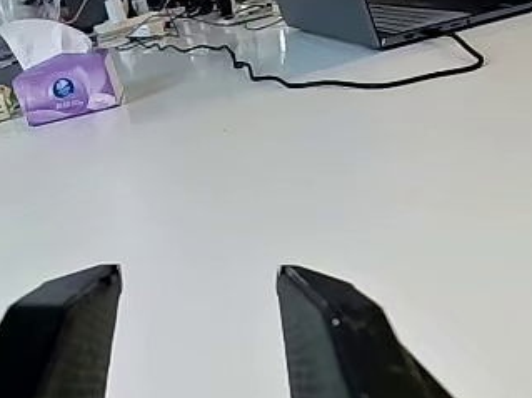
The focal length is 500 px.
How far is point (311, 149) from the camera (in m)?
0.399
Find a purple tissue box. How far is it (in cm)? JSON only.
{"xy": [74, 84], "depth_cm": 65.1}
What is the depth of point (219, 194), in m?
0.365
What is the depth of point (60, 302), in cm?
7.6
